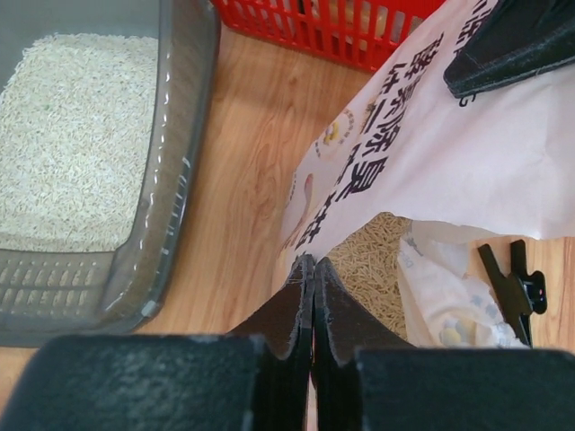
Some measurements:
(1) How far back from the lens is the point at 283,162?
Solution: 40.5 cm
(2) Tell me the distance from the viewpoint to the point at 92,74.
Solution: 45.0 cm
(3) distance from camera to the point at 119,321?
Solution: 30.7 cm
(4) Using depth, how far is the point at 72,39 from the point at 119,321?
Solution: 34.8 cm
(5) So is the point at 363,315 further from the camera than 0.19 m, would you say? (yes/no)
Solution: no
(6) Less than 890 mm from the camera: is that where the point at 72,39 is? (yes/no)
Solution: yes
